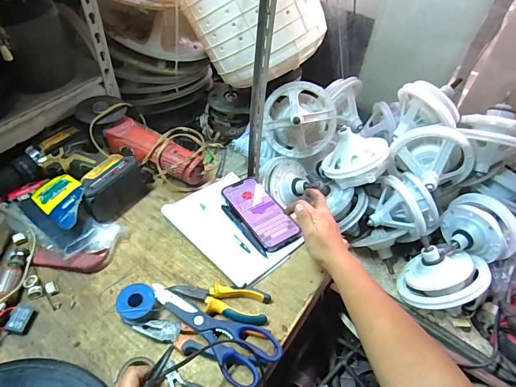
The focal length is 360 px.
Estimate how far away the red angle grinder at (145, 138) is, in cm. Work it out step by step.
Opposite edges: (80, 102), (198, 185)
Actual size across the line of sight: about 29.0 cm
Apparent size = sqrt((198 - 80)^2 + (185 - 102)^2) = 144 px
Depth = focal length * actual size / apparent size = 360 * 29.0 / 144 = 72.5 cm
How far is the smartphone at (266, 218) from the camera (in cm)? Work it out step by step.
Opposite edges: (237, 181), (287, 245)
Actual size across the line of sight: about 14.8 cm
Apparent size = sqrt((287 - 237)^2 + (245 - 181)^2) = 81 px
Depth = focal length * actual size / apparent size = 360 * 14.8 / 81 = 65.8 cm
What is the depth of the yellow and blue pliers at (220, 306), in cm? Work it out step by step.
Opposite edges: (176, 285), (269, 303)
Actual size across the line of sight: about 14.5 cm
Apparent size = sqrt((269 - 176)^2 + (303 - 285)^2) = 95 px
Depth = focal length * actual size / apparent size = 360 * 14.5 / 95 = 54.9 cm
